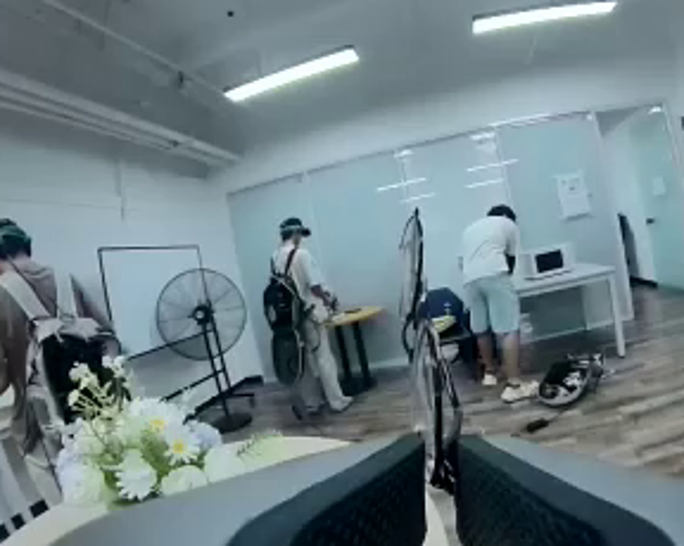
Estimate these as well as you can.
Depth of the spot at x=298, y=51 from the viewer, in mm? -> 3510
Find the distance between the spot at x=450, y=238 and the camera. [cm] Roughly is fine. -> 357
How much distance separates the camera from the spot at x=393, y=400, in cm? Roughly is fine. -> 296
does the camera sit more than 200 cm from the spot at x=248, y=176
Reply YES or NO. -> YES
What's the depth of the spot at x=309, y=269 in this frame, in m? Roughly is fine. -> 2.91
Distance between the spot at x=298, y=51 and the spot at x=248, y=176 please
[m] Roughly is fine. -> 1.55
